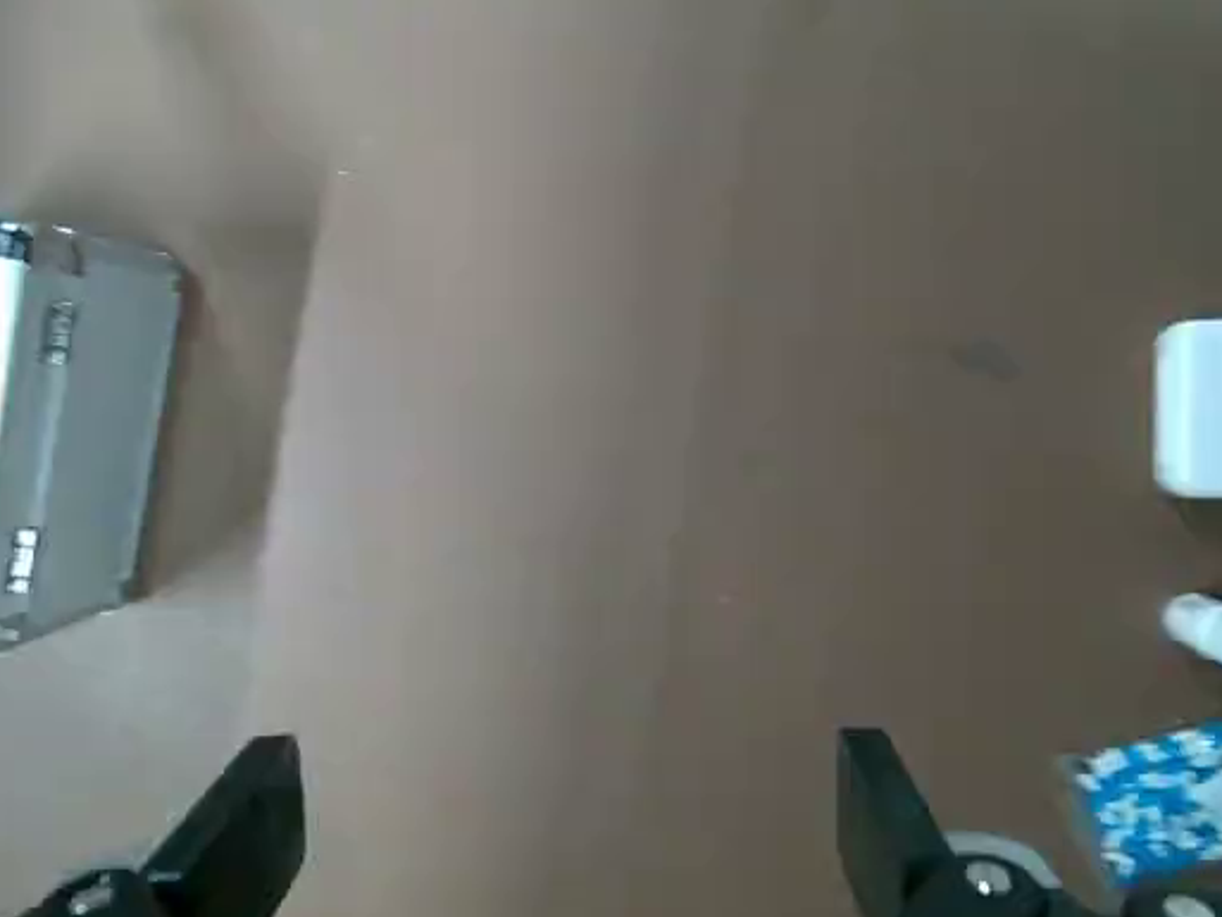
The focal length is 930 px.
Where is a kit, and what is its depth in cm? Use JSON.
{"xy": [8, 460], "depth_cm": 50.0}
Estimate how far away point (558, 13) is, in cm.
61.0
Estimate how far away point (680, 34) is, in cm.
60.3
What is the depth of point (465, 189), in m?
0.617
